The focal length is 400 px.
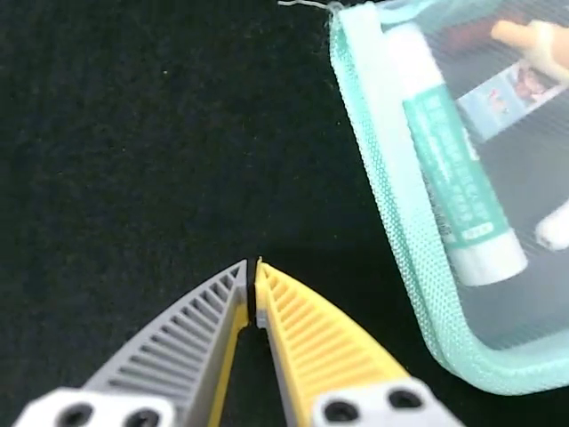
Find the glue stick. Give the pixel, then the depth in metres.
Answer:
[453,178], 0.132 metres

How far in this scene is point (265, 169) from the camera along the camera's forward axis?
0.482 feet

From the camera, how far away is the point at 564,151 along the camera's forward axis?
144 mm

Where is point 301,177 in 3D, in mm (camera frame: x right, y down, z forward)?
(10, -11, 147)

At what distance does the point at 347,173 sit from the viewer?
0.15 meters

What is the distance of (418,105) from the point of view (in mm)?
134

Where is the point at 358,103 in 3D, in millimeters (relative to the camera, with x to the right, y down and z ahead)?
(30, -37, 144)

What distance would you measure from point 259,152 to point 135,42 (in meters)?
0.06

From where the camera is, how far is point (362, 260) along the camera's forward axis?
144 mm

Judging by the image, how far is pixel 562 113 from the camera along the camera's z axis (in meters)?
0.15

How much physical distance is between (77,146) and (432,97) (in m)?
0.12

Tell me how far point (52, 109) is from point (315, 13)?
10.2 centimetres

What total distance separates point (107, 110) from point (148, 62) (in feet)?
0.08

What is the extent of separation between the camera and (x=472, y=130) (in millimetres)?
144

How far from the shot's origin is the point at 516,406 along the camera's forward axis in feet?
0.46
